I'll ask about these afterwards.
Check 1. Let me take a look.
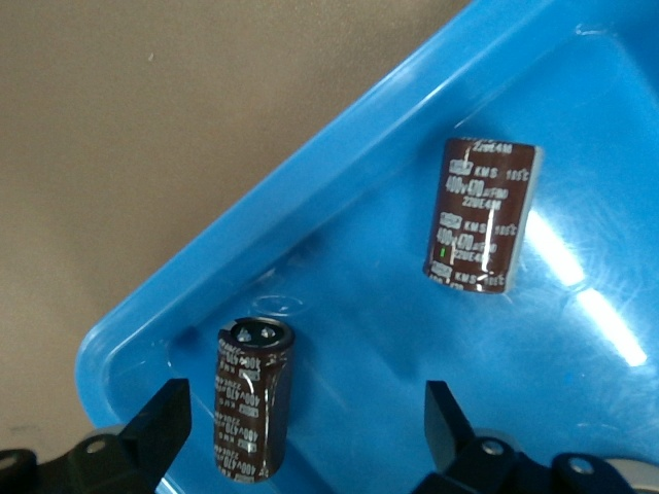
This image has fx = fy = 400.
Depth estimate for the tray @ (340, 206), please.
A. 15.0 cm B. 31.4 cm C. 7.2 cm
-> A
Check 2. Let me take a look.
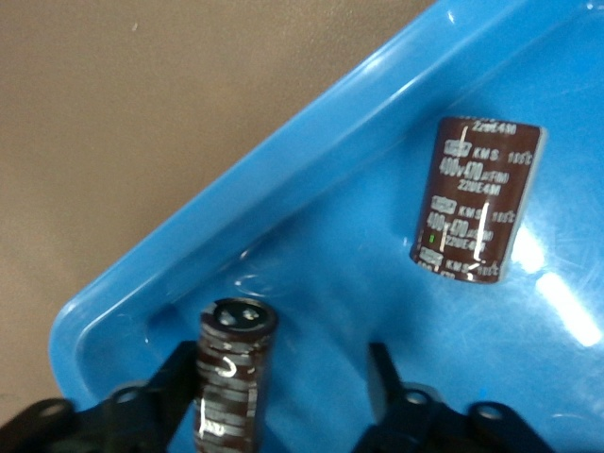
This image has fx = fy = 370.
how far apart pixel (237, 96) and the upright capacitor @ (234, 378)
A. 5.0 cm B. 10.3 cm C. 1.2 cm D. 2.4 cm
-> B
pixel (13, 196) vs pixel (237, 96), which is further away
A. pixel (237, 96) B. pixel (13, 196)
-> B
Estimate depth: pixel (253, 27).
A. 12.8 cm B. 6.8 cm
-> A
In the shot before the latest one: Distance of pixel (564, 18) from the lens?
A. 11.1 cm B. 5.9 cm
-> A
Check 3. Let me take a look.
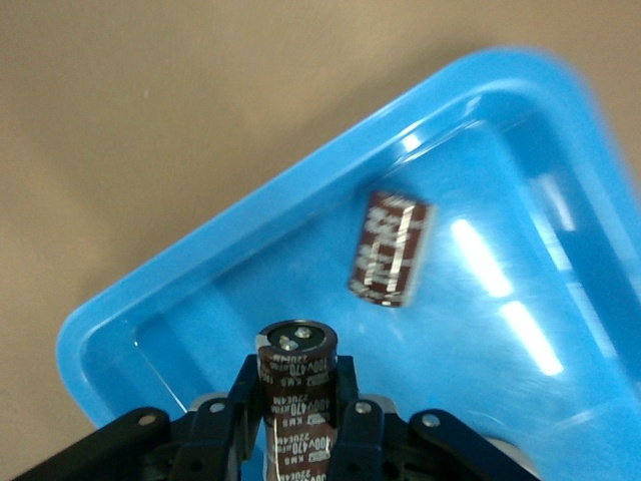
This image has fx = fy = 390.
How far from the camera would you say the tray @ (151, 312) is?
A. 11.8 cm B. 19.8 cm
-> B
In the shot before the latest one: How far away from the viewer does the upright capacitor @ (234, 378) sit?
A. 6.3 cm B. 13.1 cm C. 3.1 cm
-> B
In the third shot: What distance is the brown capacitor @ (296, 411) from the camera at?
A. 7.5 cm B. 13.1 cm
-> B
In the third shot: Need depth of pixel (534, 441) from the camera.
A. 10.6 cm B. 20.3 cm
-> B
